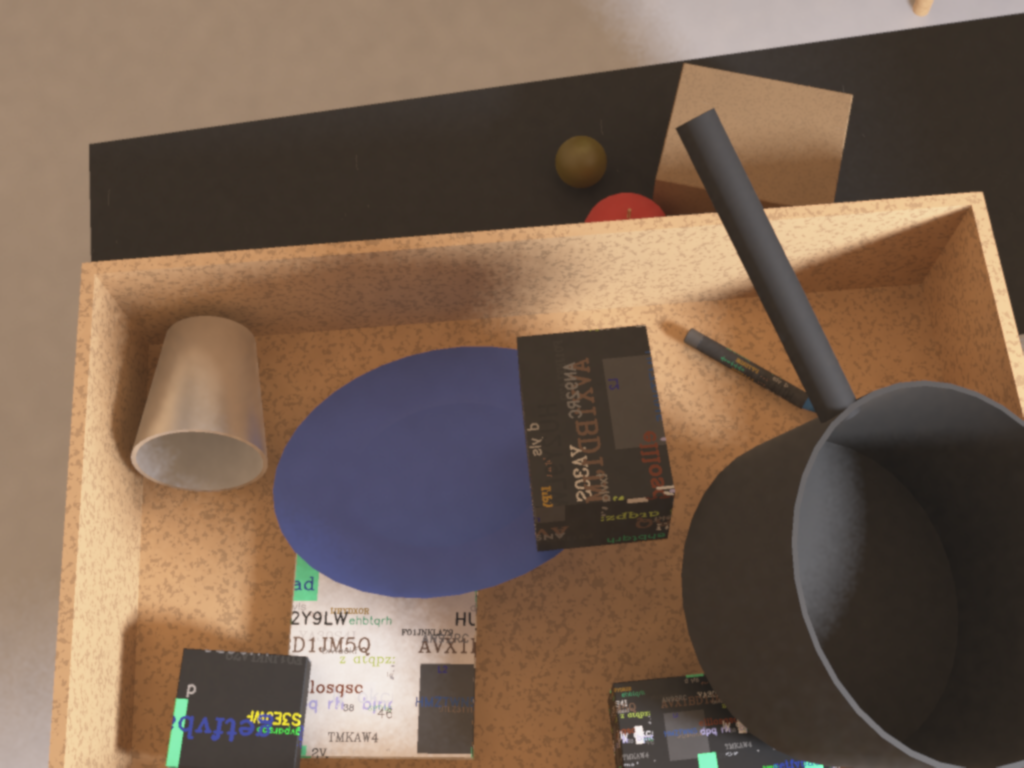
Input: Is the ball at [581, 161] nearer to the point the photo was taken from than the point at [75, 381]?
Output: Nope.
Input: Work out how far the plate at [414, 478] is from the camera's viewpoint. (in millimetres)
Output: The camera is 823 mm from the plate at [414, 478].
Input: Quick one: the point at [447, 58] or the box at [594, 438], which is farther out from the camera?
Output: The point at [447, 58] sits farther back.
